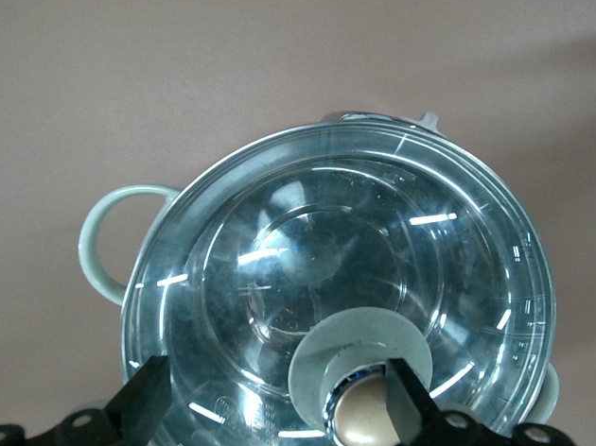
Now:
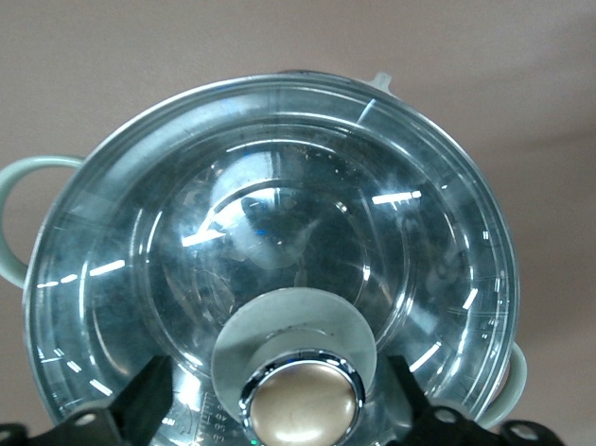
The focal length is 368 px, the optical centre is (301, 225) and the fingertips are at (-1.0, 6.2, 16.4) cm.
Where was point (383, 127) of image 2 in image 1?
[428, 160]
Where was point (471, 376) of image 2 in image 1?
[503, 398]
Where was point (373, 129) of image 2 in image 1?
[418, 162]
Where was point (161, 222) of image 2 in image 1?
[215, 245]
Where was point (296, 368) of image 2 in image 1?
[375, 378]
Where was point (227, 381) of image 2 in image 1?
[302, 388]
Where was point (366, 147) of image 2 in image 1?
[406, 175]
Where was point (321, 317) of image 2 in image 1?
[386, 334]
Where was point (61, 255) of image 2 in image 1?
[150, 274]
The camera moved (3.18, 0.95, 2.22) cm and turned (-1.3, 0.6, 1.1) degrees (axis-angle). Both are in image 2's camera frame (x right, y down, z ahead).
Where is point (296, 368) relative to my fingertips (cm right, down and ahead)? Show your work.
Match in image 1: (375, 378)
Lens distortion: small
Corrected for the turn = (375, 378) rotated by (1.3, -0.6, -1.1) degrees = (373, 367)
Shift in x = 373 - 296 = 77 px
Pixels from centre = 373 - 301 = 72 px
Depth = (focal length · move right - pixels from centre · move ahead) / shift = (368 · 3.18 - 72 · 2.22) / 77 = (1170.24 - 159.84) / 77 = 1010.4 / 77 = 13.1 cm
Right of the camera = (x - centre x) · depth / focal length = (296 - 301) · 13.1 / 368 = -0.2 cm
Down from the camera = (y - centre y) · depth / focal length = (368 - 225) · 13.1 / 368 = 5.1 cm
From the fingertips = (right, down, depth) - fingertips = (-0.2, 5.1, 13.1) - (-1.0, 6.2, 16.4) = (0.8, -1.1, -3.3) cm
Between the fingers? maybe
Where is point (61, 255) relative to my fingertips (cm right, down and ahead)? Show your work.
Match in image 1: (150, 274)
Lens distortion: small
Corrected for the turn = (150, 274) rotated by (1.3, -0.6, -1.1) degrees = (147, 269)
Shift in x = 147 - 61 = 86 px
Pixels from centre = 147 - 301 = -154 px
Depth = (focal length · move right - pixels from centre · move ahead) / shift = (368 · 3.18 - (-154) · 2.22) / 86 = (1170.24 - (-341.88)) / 86 = 1512.12 / 86 = 17.6 cm
Right of the camera = (x - centre x) · depth / focal length = (61 - 301) · 17.6 / 368 = -11.5 cm
Down from the camera = (y - centre y) · depth / focal length = (255 - 225) · 17.6 / 368 = 1.4 cm
From the fingertips = (right, down, depth) - fingertips = (-11.5, 1.4, 17.6) - (-1.0, 6.2, 16.4) = (-10.5, -4.8, 1.2) cm
Between the fingers? no
